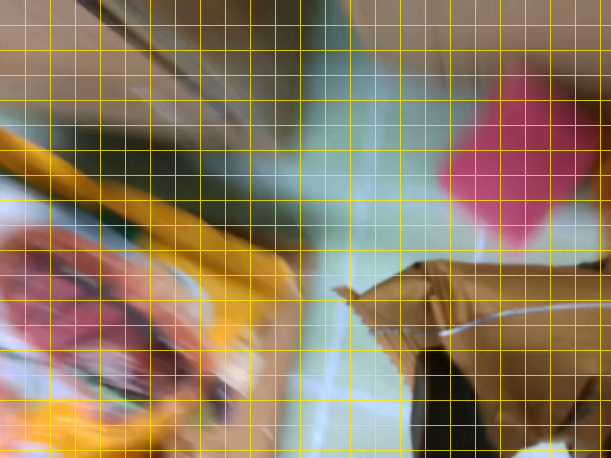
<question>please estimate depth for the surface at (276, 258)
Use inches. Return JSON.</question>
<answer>{"value_in": 9.7}</answer>
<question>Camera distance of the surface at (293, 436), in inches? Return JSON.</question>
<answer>{"value_in": 10.2}</answer>
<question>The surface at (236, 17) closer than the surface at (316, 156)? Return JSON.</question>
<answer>{"value": true}</answer>
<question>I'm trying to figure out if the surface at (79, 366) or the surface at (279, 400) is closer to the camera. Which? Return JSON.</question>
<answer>{"value": "surface at (79, 366)"}</answer>
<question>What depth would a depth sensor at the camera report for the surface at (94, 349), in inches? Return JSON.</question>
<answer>{"value_in": 8.1}</answer>
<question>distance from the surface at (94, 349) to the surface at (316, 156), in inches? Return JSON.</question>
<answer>{"value_in": 5.0}</answer>
